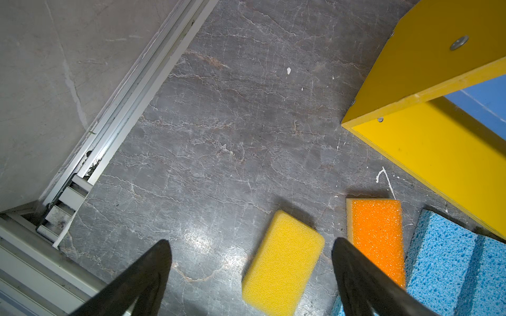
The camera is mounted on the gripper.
Does nudging the orange-topped sponge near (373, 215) on its right side, as the camera sees it, move it closer or farther, relative to the thick yellow foam block near (283, 263)?
Answer:
closer
Consider two statements: the thick yellow foam block near (283, 263) is to the right of the orange-topped sponge, and the thick yellow foam block near (283, 263) is to the left of the orange-topped sponge. Which statement holds, the second claim or the first claim?
Answer:
the second claim
